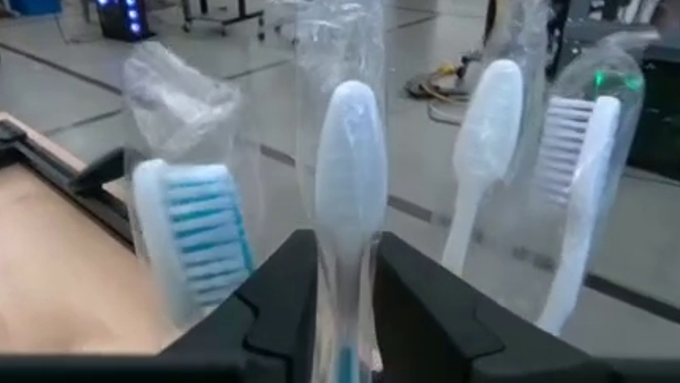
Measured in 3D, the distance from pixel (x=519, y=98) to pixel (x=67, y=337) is 29 cm.
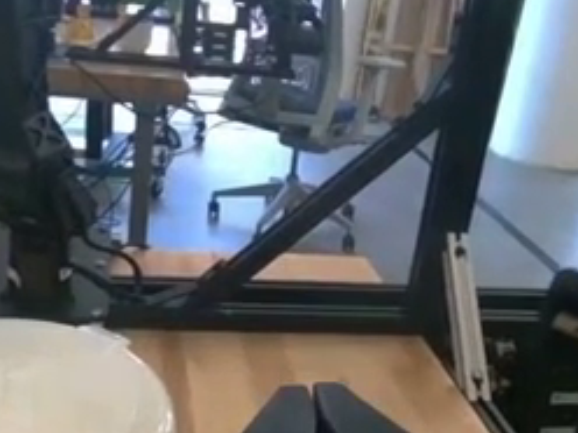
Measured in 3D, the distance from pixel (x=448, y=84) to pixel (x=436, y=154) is 6 cm.
